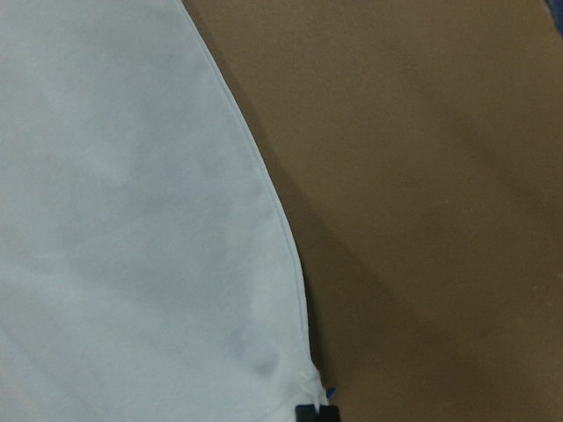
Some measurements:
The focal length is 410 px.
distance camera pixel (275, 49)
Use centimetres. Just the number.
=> 21.5
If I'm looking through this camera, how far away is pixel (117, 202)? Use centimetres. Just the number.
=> 22.4
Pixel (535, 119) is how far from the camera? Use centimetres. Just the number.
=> 19.0
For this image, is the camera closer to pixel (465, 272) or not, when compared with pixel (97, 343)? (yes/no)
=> Yes
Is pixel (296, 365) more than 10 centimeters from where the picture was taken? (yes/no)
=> Yes
